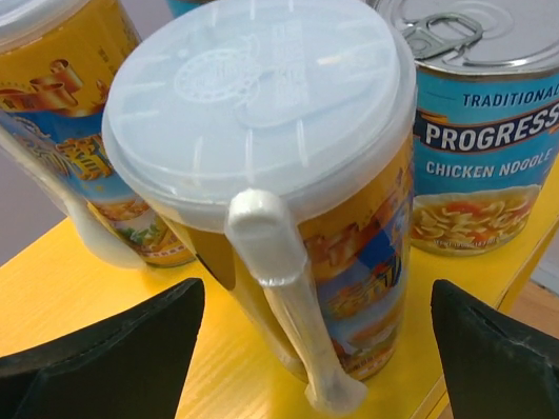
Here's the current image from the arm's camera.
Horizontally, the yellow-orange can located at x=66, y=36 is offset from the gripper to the left.
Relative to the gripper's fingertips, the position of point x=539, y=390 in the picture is lower.
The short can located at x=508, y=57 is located 4.0 inches from the end effector's fingertips.
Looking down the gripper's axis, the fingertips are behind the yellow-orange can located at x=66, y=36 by 2.0 inches.
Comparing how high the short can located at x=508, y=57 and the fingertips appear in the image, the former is higher.
